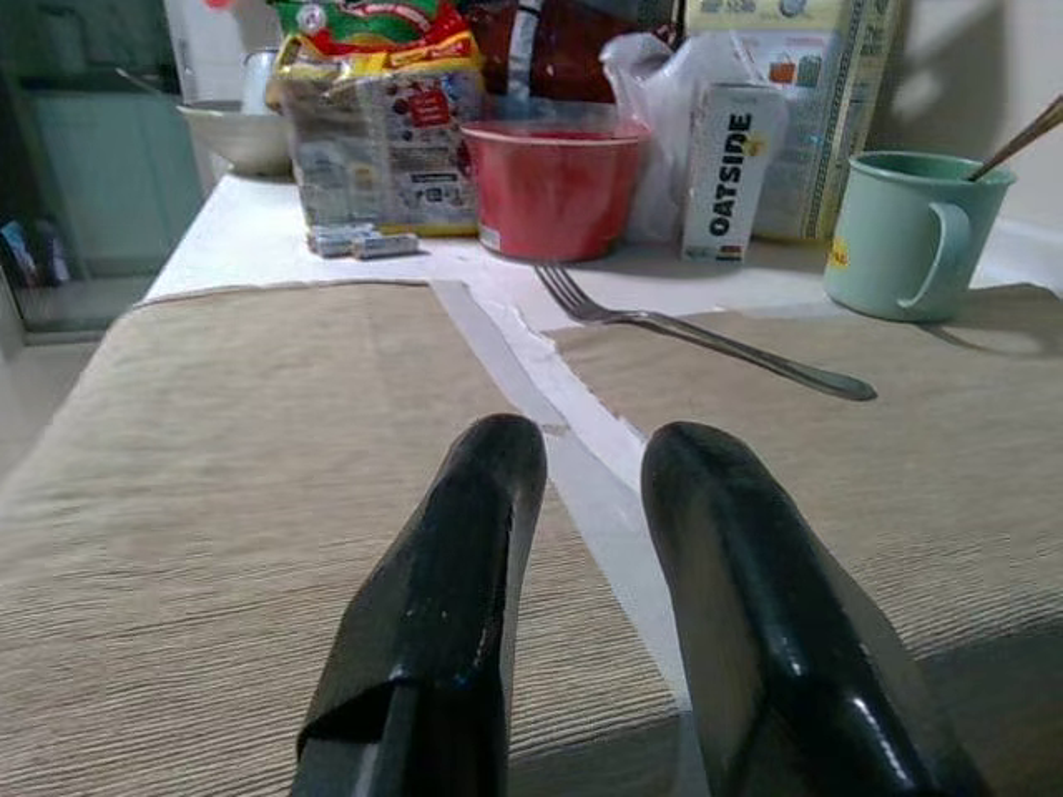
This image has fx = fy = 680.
The small Oatside carton @ (739, 117) lies at roughly 0.43m from the camera.
A grasp on the small Oatside carton @ (739, 117) requires a jaw opening of about 0.05m.
Based on the photo, the length of the small Oatside carton @ (739, 117) is estimated at 0.12m.
Between the red bowl and the pale green cup, the more distant from the lens is the red bowl.
